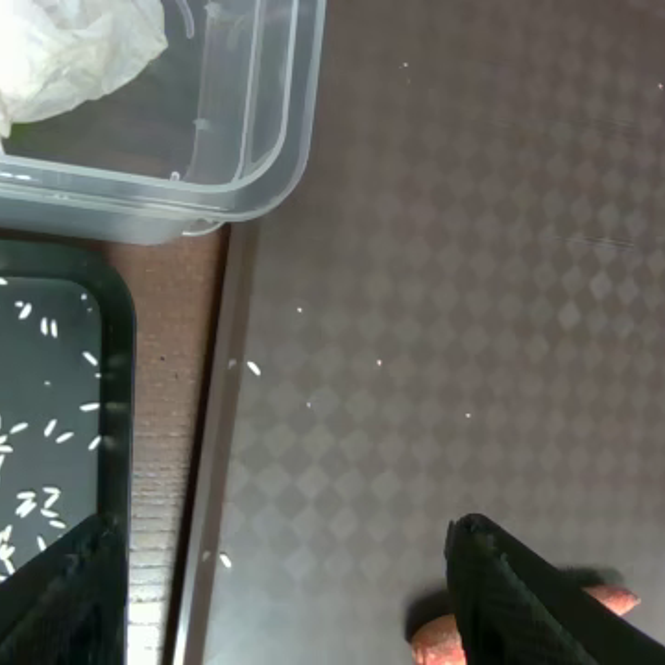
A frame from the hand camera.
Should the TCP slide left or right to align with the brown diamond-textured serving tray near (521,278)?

right

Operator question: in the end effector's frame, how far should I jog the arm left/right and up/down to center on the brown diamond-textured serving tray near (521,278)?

right by 4.5 in, down by 1.2 in

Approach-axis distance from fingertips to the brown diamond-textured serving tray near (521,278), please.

7.9 in

